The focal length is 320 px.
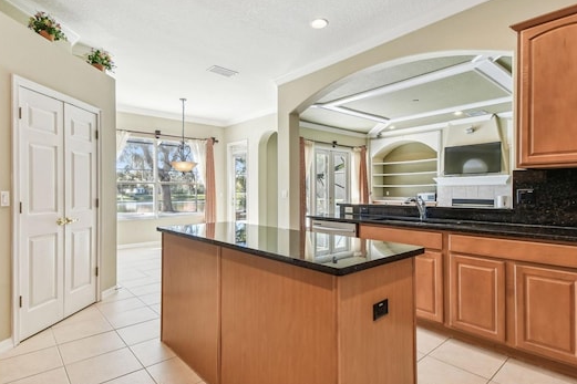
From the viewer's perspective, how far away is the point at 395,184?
8966 millimetres

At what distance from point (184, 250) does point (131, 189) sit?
16.4 feet

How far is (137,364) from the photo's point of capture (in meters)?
2.29

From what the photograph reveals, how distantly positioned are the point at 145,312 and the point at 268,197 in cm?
445

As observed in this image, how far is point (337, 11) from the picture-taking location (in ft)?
9.94

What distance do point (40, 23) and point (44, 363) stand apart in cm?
277

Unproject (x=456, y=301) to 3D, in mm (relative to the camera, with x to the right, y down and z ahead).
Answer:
(1346, 878, 2604)

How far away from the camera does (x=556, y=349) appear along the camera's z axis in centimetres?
214

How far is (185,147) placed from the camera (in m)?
7.27

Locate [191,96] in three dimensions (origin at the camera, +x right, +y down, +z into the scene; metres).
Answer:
(-1.73, -1.69, 5.74)

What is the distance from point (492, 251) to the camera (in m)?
2.41

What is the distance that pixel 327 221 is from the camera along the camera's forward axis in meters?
3.73

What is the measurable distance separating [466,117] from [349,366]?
719cm

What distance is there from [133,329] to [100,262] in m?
1.07

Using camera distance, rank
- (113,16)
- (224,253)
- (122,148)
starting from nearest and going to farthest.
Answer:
(224,253) → (113,16) → (122,148)

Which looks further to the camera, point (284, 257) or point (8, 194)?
point (8, 194)

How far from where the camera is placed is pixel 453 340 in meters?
2.67

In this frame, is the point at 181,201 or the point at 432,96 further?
the point at 181,201

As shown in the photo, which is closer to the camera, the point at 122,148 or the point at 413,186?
the point at 122,148

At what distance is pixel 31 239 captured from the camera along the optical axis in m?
2.72

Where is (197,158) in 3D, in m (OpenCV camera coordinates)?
(-2.09, -0.76, 7.41)

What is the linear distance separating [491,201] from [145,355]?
6704mm

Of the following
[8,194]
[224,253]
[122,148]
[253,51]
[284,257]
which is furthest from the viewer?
[122,148]
